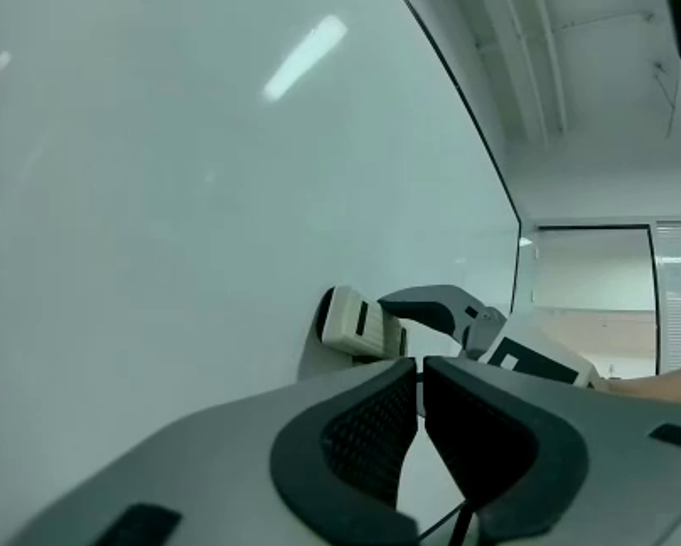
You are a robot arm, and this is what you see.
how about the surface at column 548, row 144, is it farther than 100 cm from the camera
Yep

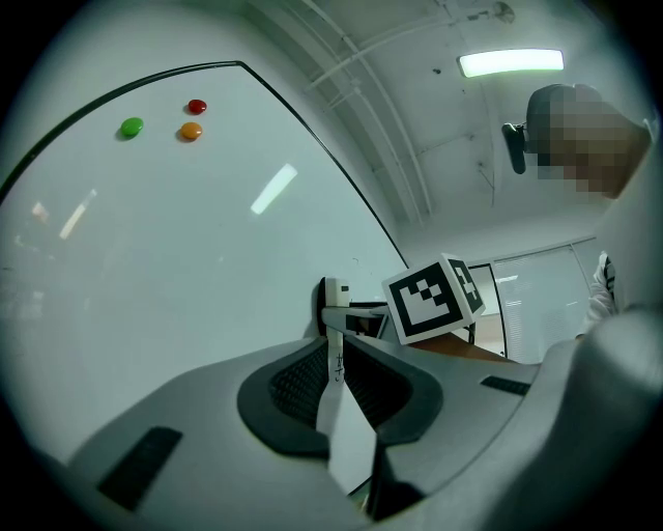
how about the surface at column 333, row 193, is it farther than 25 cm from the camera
Yep

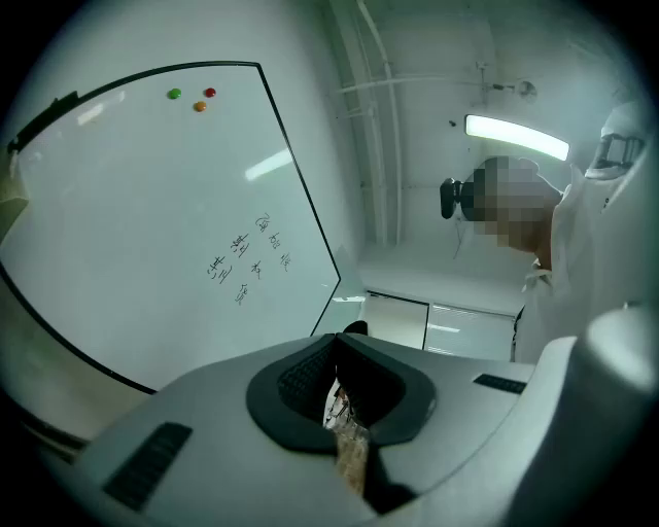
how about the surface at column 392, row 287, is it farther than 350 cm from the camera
Nope

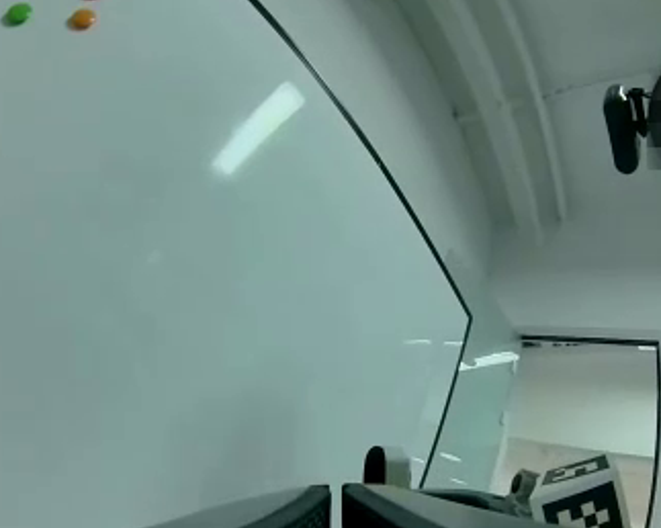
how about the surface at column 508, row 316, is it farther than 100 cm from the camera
Yep

